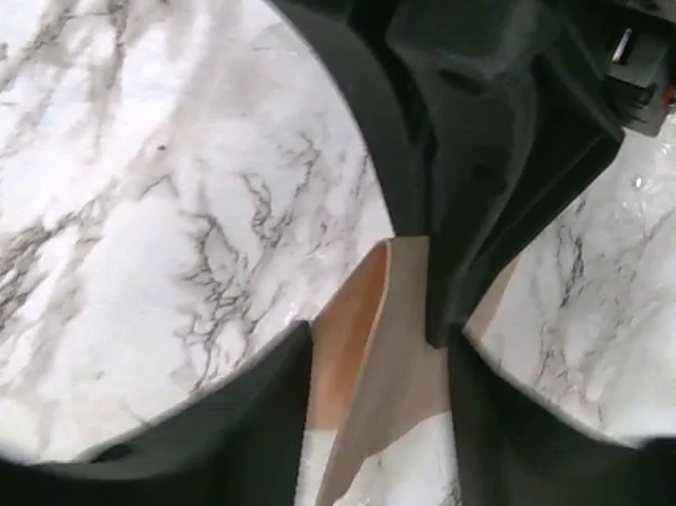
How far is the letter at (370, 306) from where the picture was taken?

15.5 centimetres

